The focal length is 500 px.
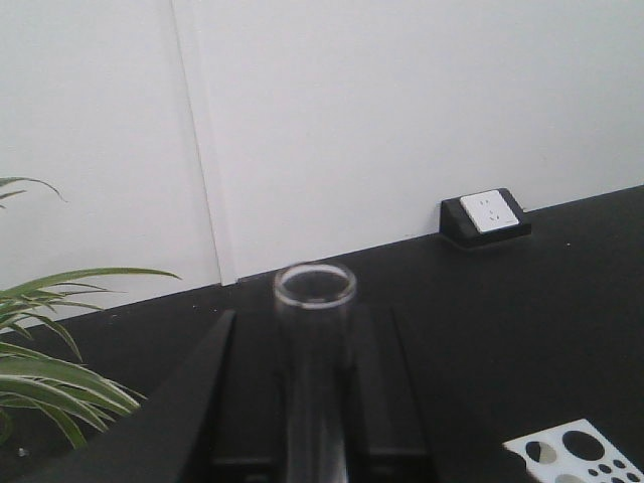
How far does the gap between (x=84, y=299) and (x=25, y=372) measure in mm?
458

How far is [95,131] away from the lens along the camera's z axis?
28.31 inches

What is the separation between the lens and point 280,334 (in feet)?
0.320

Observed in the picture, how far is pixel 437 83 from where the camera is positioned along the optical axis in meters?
0.876

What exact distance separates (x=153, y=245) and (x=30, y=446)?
0.331 meters

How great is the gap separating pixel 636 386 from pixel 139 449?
0.675 metres

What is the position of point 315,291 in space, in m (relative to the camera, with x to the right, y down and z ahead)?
(0.001, 0.014, 0.097)

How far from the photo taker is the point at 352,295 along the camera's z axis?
95 mm

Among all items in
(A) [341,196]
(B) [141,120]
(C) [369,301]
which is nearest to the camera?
(B) [141,120]

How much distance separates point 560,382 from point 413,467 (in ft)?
2.034

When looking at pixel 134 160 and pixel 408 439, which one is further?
pixel 134 160

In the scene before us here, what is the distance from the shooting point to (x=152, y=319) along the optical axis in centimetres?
78.4

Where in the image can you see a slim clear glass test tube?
(314, 391)

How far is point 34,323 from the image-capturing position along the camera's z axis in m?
0.789

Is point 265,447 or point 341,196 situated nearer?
point 265,447

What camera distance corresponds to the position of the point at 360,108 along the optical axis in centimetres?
84.5

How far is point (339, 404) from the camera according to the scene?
0.307 feet

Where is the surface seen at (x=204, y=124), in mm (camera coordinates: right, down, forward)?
(-164, -149, 766)
